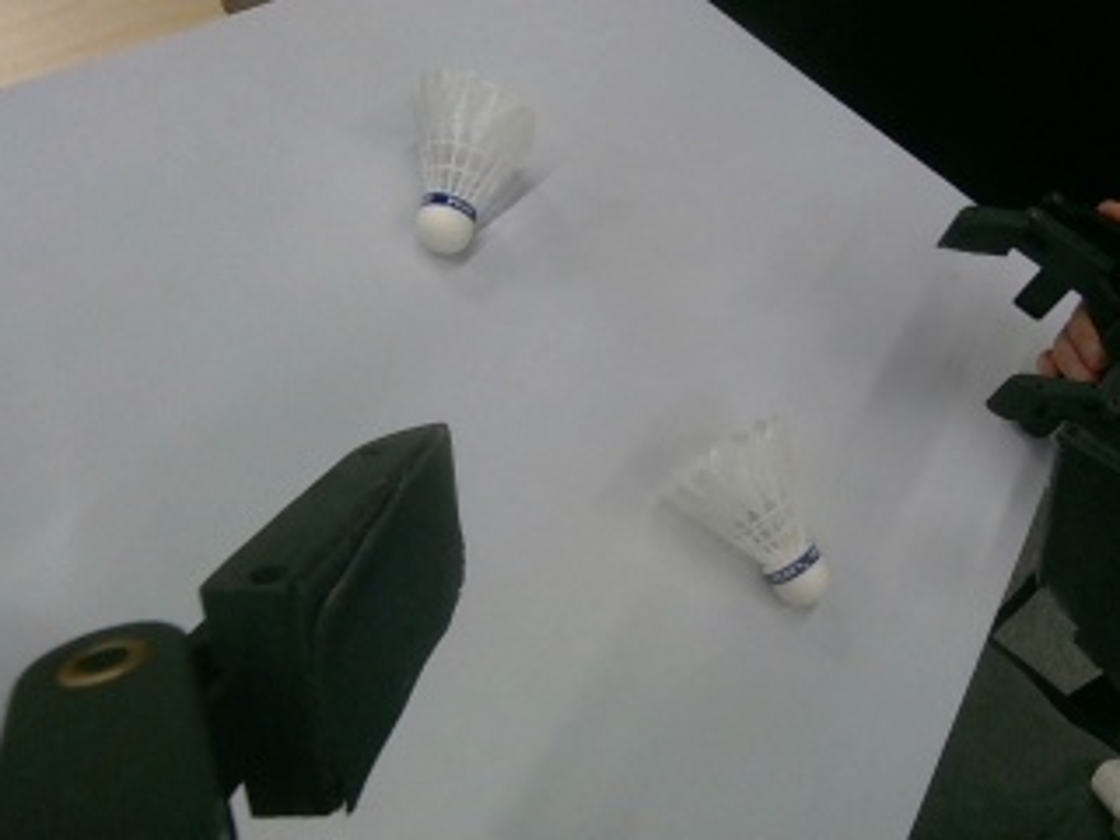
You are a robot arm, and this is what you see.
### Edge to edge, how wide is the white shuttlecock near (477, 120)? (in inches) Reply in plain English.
To fit around the white shuttlecock near (477, 120), the fingers should spread 1.8 in.

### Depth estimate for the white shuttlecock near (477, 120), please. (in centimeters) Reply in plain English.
Relative to the camera, the white shuttlecock near (477, 120) sits at a depth of 35.4 cm.

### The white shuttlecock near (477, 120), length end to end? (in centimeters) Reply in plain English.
Measured along its longest side, the white shuttlecock near (477, 120) is about 7.2 cm.

